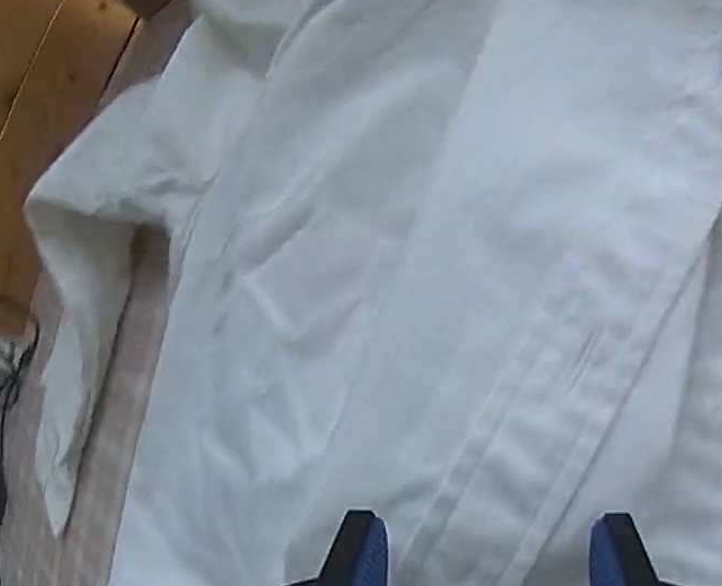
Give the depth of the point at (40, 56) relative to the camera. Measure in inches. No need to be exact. 25
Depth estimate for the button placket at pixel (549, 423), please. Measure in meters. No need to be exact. 0.13
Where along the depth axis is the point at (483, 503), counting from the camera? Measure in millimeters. 132
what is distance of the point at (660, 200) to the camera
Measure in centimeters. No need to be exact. 13
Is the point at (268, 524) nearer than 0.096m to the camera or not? No
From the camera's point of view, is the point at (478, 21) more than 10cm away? Yes
